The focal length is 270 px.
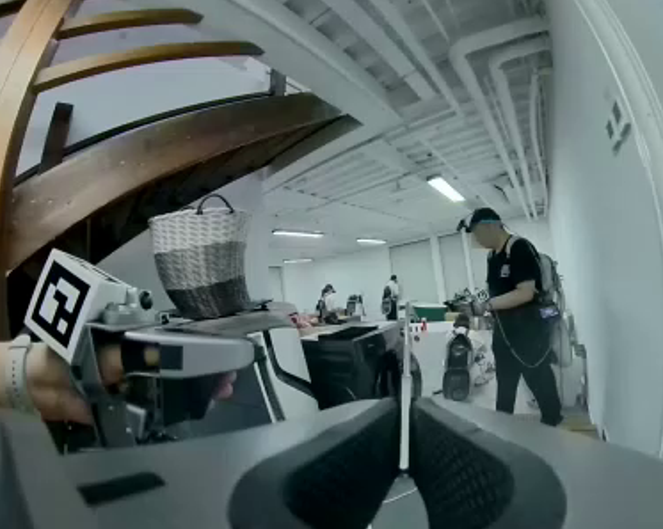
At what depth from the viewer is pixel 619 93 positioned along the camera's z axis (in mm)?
352

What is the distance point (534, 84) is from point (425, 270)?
3.270 m

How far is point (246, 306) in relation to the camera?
1260 mm

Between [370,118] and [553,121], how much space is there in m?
1.471

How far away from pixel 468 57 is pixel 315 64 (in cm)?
88.2

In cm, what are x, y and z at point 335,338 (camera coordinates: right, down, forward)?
(1.1, 42.0, 152.4)

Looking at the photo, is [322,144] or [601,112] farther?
[322,144]

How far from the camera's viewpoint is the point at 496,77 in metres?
1.228

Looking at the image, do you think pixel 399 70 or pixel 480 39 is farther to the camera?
pixel 399 70

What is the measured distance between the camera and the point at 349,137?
7.557 feet

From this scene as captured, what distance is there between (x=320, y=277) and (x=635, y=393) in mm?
4790

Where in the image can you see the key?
[402, 384]

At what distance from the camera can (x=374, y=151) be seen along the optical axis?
271.4 centimetres

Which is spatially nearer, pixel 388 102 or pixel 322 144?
pixel 388 102

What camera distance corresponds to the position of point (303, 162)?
2707 mm

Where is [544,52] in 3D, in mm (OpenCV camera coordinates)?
(1090, -1259, 975)

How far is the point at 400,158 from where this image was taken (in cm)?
300.1

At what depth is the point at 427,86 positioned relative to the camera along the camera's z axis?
151.9 cm
